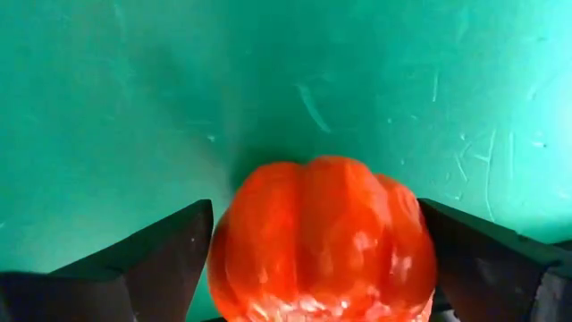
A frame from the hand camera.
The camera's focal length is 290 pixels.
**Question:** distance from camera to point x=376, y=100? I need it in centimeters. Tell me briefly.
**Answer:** Measured from the camera, point x=376, y=100 is 11.8 centimeters away.

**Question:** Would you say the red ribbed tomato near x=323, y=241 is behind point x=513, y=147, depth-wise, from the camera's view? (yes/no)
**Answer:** No.

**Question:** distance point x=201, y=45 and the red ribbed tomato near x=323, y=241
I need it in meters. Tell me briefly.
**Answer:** Taking depth into account, point x=201, y=45 and the red ribbed tomato near x=323, y=241 are 0.079 meters apart.

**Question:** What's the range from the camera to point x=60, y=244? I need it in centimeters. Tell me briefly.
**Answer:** Looking through the camera, point x=60, y=244 is about 14.0 centimeters away.

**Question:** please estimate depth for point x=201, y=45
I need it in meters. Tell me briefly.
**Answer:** The distance between the lens and point x=201, y=45 is 0.102 meters.

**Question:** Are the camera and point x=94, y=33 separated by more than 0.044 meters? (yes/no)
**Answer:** Yes.

